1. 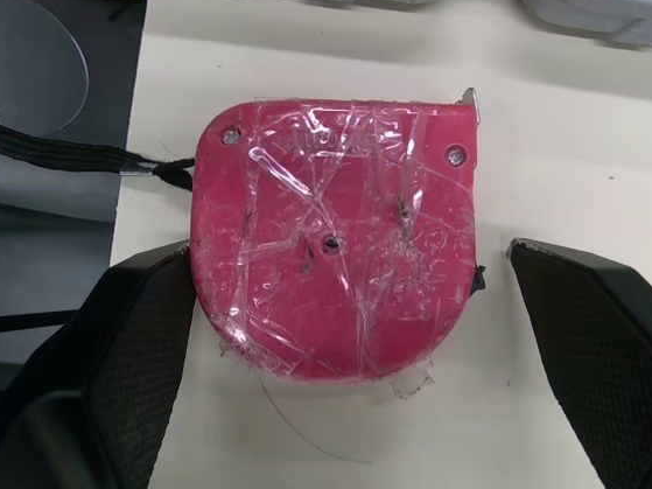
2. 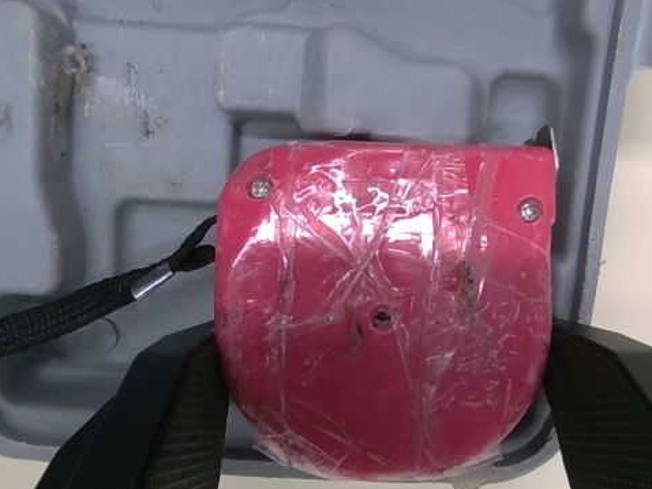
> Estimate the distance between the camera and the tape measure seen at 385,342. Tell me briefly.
Maybe 8.6 cm.
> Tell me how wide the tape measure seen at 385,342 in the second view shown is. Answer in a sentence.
I'd say 5.6 cm.
